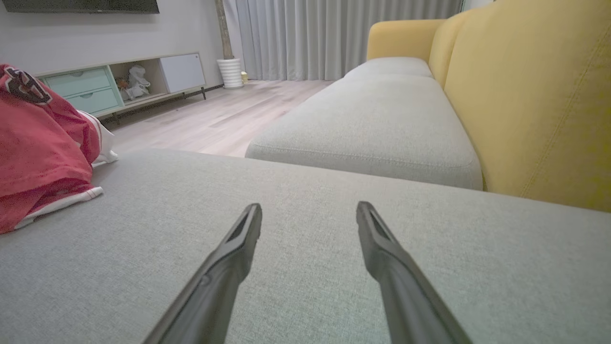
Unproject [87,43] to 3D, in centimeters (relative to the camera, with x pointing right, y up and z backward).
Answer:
(-186.5, 126.0, -189.8)

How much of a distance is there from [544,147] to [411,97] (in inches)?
19.94

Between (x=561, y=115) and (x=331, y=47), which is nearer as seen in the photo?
(x=561, y=115)

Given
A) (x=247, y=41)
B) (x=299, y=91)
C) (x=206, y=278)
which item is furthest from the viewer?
(x=247, y=41)

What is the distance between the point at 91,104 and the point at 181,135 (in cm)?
76.3

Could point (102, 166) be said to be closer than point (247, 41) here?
Yes

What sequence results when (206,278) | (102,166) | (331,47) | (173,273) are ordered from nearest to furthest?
(206,278)
(173,273)
(102,166)
(331,47)

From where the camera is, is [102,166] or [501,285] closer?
[501,285]

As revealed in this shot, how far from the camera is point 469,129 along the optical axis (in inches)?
25.70

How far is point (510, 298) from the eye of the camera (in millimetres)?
171

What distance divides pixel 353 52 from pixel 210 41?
6.388ft

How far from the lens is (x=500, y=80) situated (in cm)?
51.4

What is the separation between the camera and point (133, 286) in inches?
7.84

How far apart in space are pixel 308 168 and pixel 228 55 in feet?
11.466

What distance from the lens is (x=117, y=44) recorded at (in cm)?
211.6

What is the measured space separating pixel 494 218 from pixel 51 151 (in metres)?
0.565

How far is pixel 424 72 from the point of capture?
1.454m

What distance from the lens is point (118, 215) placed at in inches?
11.35

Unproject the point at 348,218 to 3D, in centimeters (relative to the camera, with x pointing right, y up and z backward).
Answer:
(4.7, -3.0, -25.8)

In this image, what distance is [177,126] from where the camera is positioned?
6.246 ft

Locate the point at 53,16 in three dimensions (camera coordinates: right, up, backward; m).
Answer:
(-1.935, 1.338, -1.648)

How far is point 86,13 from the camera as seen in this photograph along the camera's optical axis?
6.037ft

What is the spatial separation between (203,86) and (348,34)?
2.051 m
